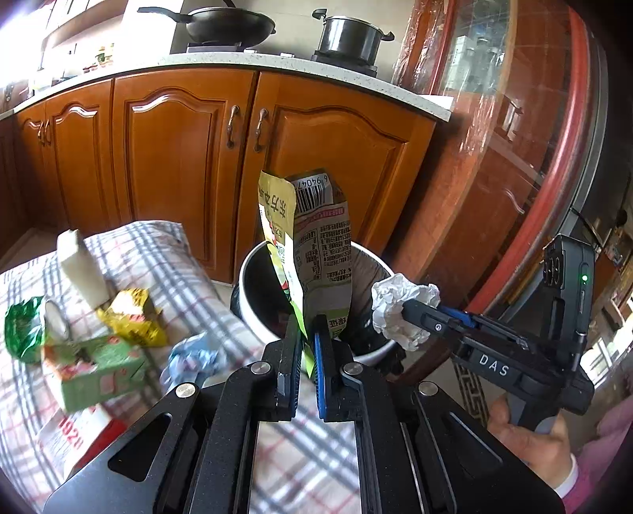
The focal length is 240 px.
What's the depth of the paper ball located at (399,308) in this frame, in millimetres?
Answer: Approx. 191 millimetres.
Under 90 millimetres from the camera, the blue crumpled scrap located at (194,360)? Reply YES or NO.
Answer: NO.
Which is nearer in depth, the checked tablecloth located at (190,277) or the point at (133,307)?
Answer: The point at (133,307).
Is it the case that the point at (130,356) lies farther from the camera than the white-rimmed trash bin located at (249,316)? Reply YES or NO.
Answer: NO.
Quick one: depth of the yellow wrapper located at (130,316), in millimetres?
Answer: Approx. 167 millimetres.
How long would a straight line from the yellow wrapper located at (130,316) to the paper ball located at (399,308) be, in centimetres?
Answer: Approx. 23.0 centimetres.
